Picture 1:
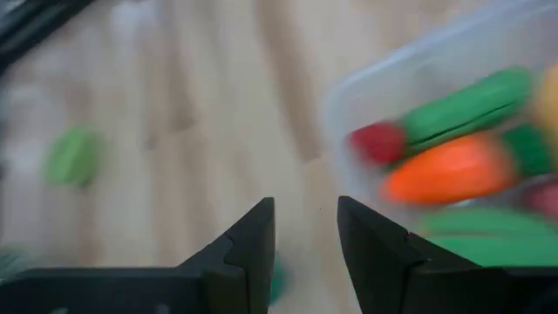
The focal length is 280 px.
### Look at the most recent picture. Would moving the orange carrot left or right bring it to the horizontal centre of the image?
left

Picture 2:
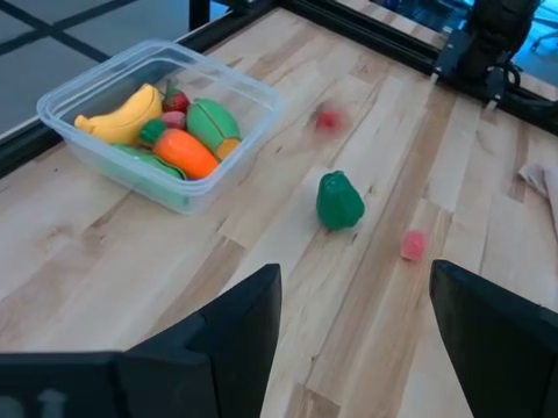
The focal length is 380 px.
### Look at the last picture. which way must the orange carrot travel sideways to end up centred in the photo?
right

